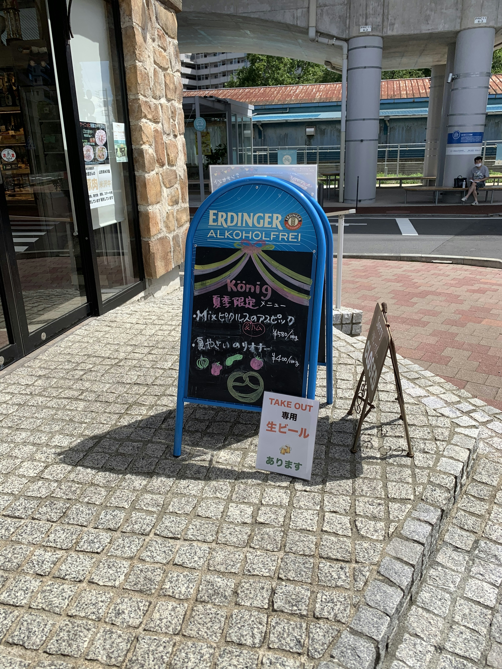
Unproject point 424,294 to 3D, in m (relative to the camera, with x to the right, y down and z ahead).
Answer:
(2.23, -0.51, 6.71)

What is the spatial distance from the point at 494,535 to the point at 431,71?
23.3m

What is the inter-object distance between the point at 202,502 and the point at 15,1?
4.14 meters

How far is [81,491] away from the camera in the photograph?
8.48ft

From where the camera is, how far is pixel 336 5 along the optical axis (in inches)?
632

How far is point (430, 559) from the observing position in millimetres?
2418

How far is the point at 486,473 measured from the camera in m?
3.02

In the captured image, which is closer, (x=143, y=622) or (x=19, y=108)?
(x=143, y=622)

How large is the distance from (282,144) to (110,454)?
28.8 m

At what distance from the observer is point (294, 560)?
2.16m

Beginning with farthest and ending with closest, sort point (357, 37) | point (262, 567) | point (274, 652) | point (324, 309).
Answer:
1. point (357, 37)
2. point (324, 309)
3. point (262, 567)
4. point (274, 652)

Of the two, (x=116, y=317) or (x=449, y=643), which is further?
(x=116, y=317)

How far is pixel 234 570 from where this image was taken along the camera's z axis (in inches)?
83.0

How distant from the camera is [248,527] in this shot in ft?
7.70

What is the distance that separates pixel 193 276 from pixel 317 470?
123 cm

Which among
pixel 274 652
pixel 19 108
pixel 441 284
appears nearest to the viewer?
pixel 274 652

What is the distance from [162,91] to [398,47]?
1572 centimetres

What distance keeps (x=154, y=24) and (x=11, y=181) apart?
2696 millimetres

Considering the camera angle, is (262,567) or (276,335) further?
(276,335)

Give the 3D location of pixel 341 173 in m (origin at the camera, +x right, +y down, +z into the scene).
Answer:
(3.07, -5.46, 17.70)

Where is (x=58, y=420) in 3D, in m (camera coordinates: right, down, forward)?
(-1.19, 0.53, 3.23)

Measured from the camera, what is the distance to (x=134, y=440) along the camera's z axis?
302 centimetres

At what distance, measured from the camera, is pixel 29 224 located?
449 centimetres
